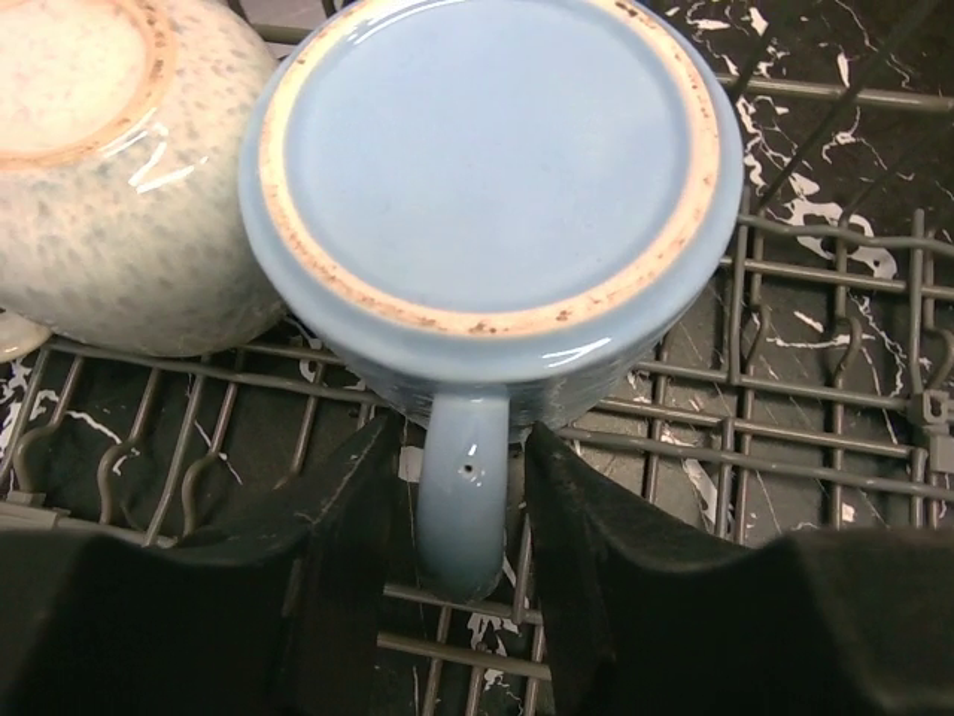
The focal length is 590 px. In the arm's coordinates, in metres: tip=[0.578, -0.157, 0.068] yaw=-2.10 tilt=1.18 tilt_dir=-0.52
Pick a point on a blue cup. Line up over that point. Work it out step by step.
Blue cup: pixel (492, 187)
Going straight down, the gripper lands at: (459, 436)
Error right in the picture ≈ 0.009 m
Error up in the picture ≈ 0.039 m
Picture right, in the arm's axes = (cos(yaw), sin(yaw)) = (cos(-2.10), sin(-2.10)) = (-0.505, -0.863)
Picture up, in the arm's axes = (-sin(yaw), cos(yaw)) = (0.863, -0.505)
Move = error right * picture right + error up * picture up = 0.009 * (-0.505, -0.863) + 0.039 * (0.863, -0.505) = (0.029, -0.027) m
Target = tip + move = (0.578, -0.157) + (0.029, -0.027) = (0.607, -0.184) m
Distance to move = sqrt(0.029^2 + (-0.027)^2) = 0.040 m
Already lined up (within 0.02 m)? 0.040 >= 0.02, so no
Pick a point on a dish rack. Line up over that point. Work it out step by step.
Dish rack: pixel (793, 409)
Going straight down, the gripper lands at: (459, 436)
Error right in the picture ≈ 0.109 m
Error up in the picture ≈ 0.016 m
Picture right, in the arm's axes = (cos(yaw), sin(yaw)) = (cos(-2.10), sin(-2.10)) = (-0.505, -0.863)
Picture up, in the arm's axes = (-sin(yaw), cos(yaw)) = (0.863, -0.505)
Move = error right * picture right + error up * picture up = 0.109 * (-0.505, -0.863) + 0.016 * (0.863, -0.505) = (-0.041, -0.102) m
Target = tip + move = (0.578, -0.157) + (-0.041, -0.102) = (0.537, -0.259) m
Distance to move = sqrt((-0.041)^2 + (-0.102)^2) = 0.110 m
Already lined up (within 0.02 m)? 0.110 >= 0.02, so no
